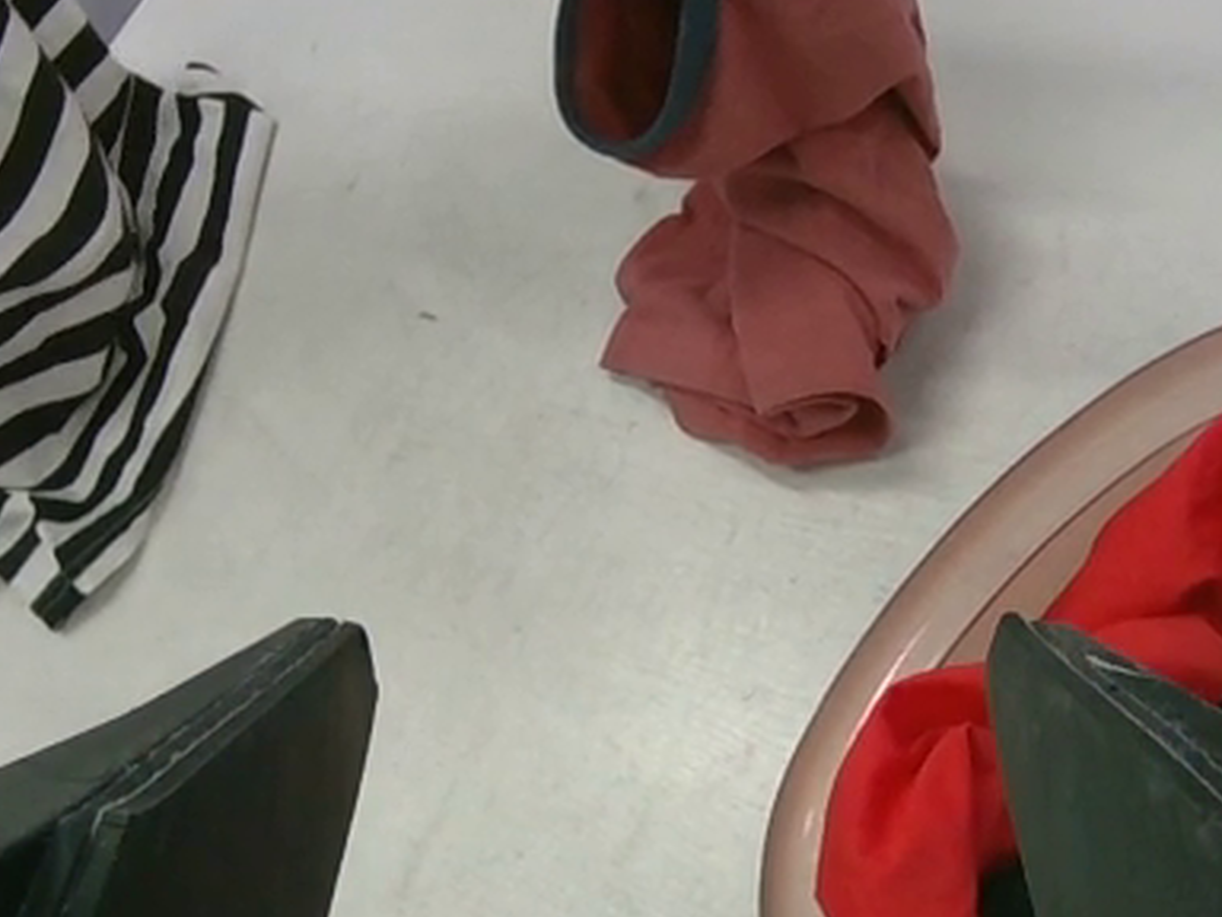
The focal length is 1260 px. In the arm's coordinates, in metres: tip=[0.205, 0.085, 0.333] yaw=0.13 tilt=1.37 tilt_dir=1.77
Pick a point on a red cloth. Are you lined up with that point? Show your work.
Red cloth: pixel (736, 27)
Going straight down, the gripper lands at: (940, 901)
Gap right in the picture ≈ -0.033 m
Gap up in the picture ≈ 0.277 m
Picture right, in the arm's axes = (cos(yaw), sin(yaw)) = (cos(0.13), sin(0.13)) = (0.992, 0.130)
Picture up, in the arm's axes = (-sin(yaw), cos(yaw)) = (-0.130, 0.992)
Move = gap right × picture right + gap up × picture up = -0.033 × (0.992, 0.130) + 0.277 × (-0.130, 0.992) = (-0.069, 0.270) m
New position = tip + move = (0.205, 0.085) + (-0.069, 0.270) = (0.136, 0.355) m
Length of the move = √((-0.069)² + 0.270²) = 0.279 m
Lined up (within 0.02 m)? 0.279 ≥ 0.02, so no
